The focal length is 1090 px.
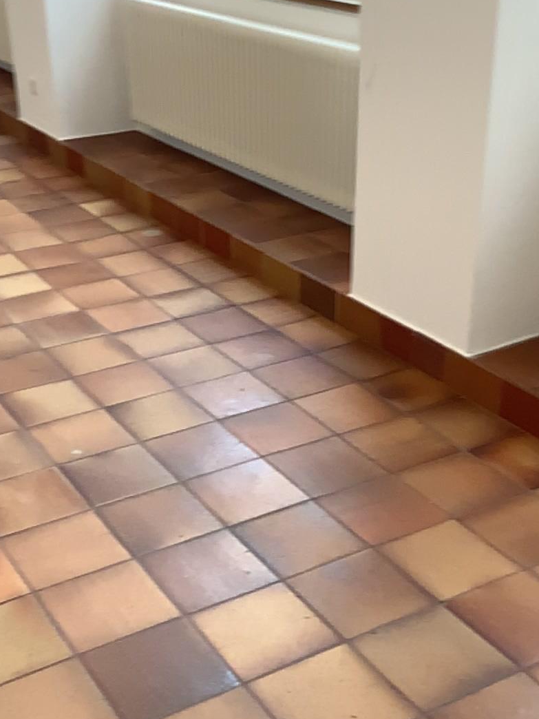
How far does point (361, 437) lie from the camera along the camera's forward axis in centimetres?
306

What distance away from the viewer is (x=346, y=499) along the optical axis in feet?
9.05

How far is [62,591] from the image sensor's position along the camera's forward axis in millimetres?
2409

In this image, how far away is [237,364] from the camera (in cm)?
350

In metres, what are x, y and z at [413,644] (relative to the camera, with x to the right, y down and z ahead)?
(0.30, 0.59, 2.25)

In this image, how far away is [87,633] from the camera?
7.49 ft

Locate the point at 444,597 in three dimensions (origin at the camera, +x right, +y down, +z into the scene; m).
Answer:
(0.39, 0.52, 2.39)

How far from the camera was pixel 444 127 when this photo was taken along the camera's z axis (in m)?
3.15

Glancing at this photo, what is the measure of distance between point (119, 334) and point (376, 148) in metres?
1.09

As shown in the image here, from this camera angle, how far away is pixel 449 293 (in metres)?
3.29

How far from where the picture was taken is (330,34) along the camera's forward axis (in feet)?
14.1

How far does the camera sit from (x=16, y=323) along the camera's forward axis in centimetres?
383

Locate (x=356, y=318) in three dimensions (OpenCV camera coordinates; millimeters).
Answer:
(301, -140, 3800)
